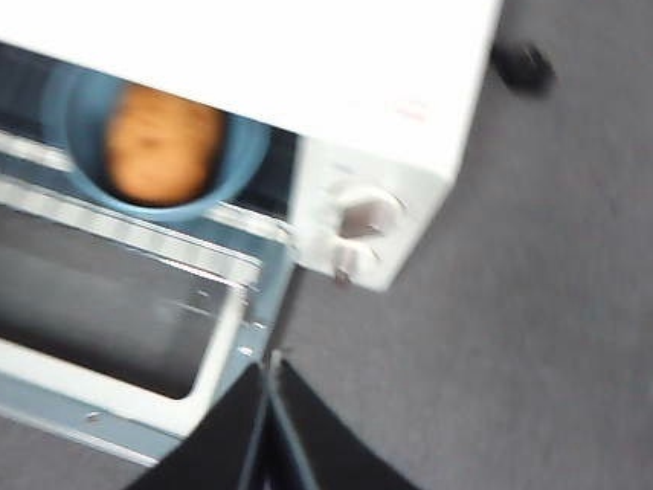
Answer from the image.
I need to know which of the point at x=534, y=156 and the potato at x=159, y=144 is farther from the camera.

The point at x=534, y=156, by depth.

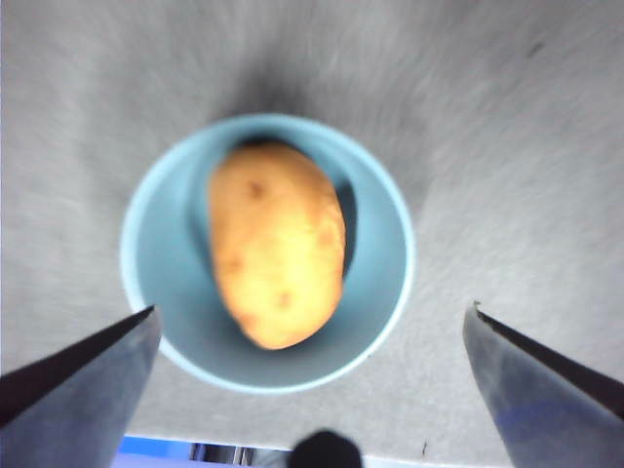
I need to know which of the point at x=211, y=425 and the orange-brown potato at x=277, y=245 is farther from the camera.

The point at x=211, y=425, by depth.

